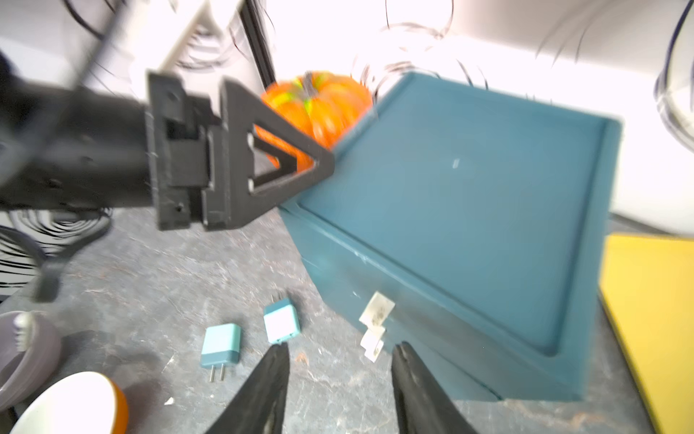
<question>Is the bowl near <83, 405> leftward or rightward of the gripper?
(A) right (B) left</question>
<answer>(B)</answer>
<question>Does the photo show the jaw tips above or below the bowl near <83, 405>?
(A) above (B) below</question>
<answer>(A)</answer>
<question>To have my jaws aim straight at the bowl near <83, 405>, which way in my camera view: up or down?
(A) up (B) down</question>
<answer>(B)</answer>
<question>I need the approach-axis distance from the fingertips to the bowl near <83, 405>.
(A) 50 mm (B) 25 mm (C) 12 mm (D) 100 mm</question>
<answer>(D)</answer>
